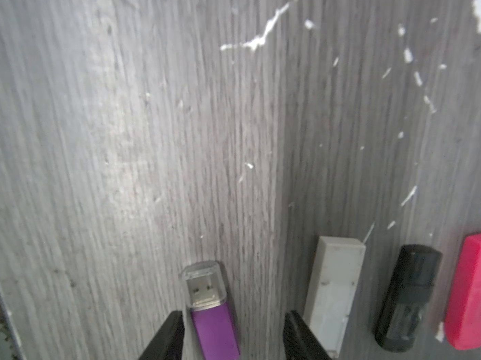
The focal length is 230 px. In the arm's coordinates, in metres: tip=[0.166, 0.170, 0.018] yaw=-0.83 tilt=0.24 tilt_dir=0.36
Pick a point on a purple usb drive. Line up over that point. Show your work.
Purple usb drive: at (214, 334)
Going straight down, the gripper lands at: (238, 304)
Gap right in the image ≈ -0.010 m
Gap up in the image ≈ -0.008 m
Image right, in the arm's axes = (cos(yaw), sin(yaw)) = (cos(-0.83), sin(-0.83)) = (0.675, -0.738)
Image up, in the arm's axes = (-sin(yaw), cos(yaw)) = (0.738, 0.675)
Move = gap right * image right + gap up * image up = -0.010 * (0.675, -0.738) + (-0.008) * (0.738, 0.675) = (-0.013, 0.002) m
Target = tip + move = (0.166, 0.170) + (-0.013, 0.002) = (0.153, 0.172) m
Length of the move = sqrt((-0.013)^2 + 0.002^2) = 0.013 m
Lined up already (within 0.02 m)? 0.013 < 0.02, so yes
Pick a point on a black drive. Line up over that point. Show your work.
Black drive: at (407, 296)
Going straight down, the gripper lands at: (238, 304)
Gap right in the image ≈ 0.075 m
Gap up in the image ≈ 0.005 m
Image right, in the arm's axes = (cos(yaw), sin(yaw)) = (cos(-0.83), sin(-0.83)) = (0.675, -0.738)
Image up, in the arm's axes = (-sin(yaw), cos(yaw)) = (0.738, 0.675)
Move = gap right * image right + gap up * image up = 0.075 * (0.675, -0.738) + 0.005 * (0.738, 0.675) = (0.054, -0.052) m
Target = tip + move = (0.166, 0.170) + (0.054, -0.052) = (0.220, 0.118) m
Length of the move = sqrt(0.054^2 + (-0.052)^2) = 0.075 m
Lined up already (within 0.02 m)? 0.075 >= 0.02, so no
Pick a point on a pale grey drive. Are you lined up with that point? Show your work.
Pale grey drive: at (335, 293)
Going straight down, the gripper lands at: (238, 304)
Gap right in the image ≈ 0.043 m
Gap up in the image ≈ 0.007 m
Image right, in the arm's axes = (cos(yaw), sin(yaw)) = (cos(-0.83), sin(-0.83)) = (0.675, -0.738)
Image up, in the arm's axes = (-sin(yaw), cos(yaw)) = (0.738, 0.675)
Move = gap right * image right + gap up * image up = 0.043 * (0.675, -0.738) + 0.007 * (0.738, 0.675) = (0.034, -0.027) m
Target = tip + move = (0.166, 0.170) + (0.034, -0.027) = (0.200, 0.143) m
Length of the move = sqrt(0.034^2 + (-0.027)^2) = 0.043 m
Lined up (within 0.02 m)? 0.043 >= 0.02, so no
